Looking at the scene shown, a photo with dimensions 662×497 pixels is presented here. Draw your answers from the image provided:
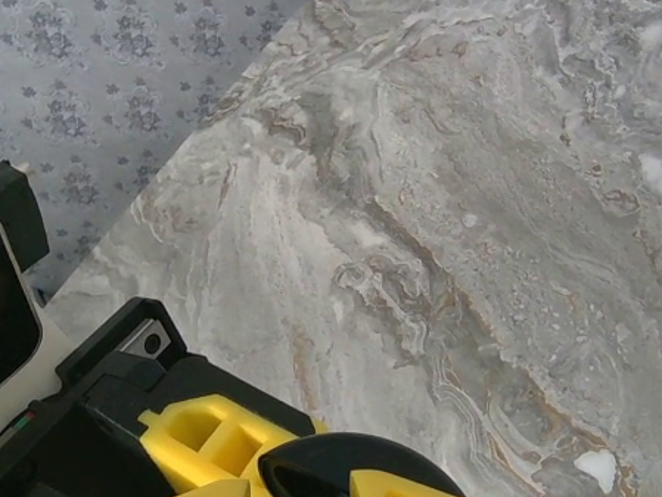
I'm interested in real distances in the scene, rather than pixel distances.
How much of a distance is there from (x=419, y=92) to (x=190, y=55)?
0.308m

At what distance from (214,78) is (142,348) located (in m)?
0.598

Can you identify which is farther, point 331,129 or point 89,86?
point 89,86

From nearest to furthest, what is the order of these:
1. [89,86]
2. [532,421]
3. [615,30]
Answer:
[532,421], [615,30], [89,86]

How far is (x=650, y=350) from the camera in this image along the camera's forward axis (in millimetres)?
319

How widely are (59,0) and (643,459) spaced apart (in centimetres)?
61.9

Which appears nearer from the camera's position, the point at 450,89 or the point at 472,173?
the point at 472,173

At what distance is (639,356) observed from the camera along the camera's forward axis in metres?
0.320

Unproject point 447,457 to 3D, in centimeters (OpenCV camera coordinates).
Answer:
(7.0, 12.6, 34.5)

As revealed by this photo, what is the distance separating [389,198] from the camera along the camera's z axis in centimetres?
46.1

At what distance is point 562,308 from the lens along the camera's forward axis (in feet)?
1.160

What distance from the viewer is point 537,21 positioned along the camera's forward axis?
0.468 meters

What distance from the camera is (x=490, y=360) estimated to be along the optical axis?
36.0 centimetres

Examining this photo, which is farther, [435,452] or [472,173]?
[472,173]

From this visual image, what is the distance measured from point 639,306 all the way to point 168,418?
0.294 m

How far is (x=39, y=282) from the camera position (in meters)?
0.698

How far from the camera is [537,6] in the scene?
0.475 metres

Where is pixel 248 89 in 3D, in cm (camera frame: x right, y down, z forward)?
(-9.1, -17.4, 63.6)

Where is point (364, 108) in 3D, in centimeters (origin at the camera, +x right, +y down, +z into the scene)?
(2.9, -12.4, 52.5)

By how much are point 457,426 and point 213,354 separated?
8.74 inches

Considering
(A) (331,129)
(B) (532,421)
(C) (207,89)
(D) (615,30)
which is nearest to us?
(B) (532,421)

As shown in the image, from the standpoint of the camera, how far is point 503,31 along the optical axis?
481 millimetres

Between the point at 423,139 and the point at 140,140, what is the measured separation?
375mm
